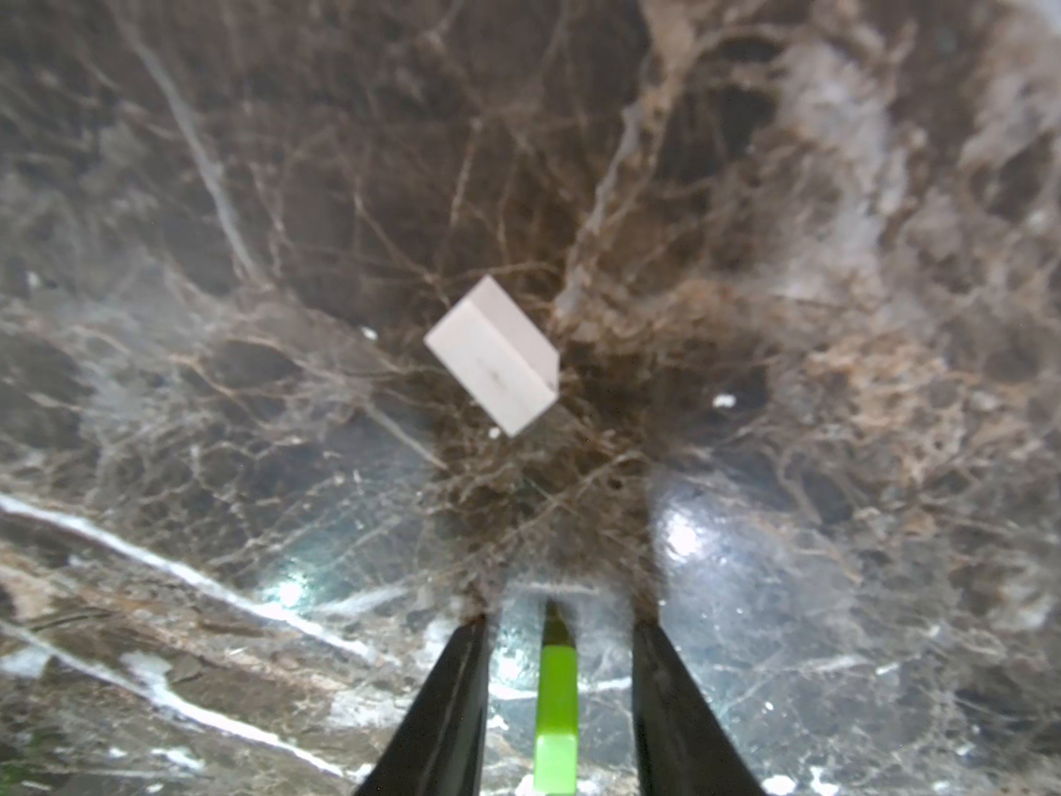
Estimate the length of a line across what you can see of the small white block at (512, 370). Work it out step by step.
True size ≈ 1.6 cm
Opposite edges: (454, 305), (546, 408)
Size in the image = sqrt((546 - 454)^2 + (408 - 305)^2) = 138 px
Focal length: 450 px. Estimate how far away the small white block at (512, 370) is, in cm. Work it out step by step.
Depth = focal length * true size / size in the image = 450 * 1.6 / 138 = 5.2 cm
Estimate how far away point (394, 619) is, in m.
0.10
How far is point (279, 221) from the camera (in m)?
0.07
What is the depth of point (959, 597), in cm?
8.8
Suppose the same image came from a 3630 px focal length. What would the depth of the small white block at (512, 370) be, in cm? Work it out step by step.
Depth = focal length * true size / size in the image = 3630 * 1.6 / 138 = 42.1 cm
